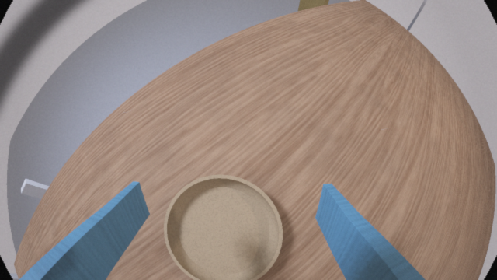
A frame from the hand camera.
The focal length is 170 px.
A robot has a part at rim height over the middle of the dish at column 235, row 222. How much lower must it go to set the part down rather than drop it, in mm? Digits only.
13
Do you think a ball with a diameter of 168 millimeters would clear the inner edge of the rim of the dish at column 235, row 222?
No
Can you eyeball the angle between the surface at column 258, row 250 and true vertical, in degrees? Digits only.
90
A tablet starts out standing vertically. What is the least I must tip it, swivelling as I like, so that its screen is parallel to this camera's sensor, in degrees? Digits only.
68
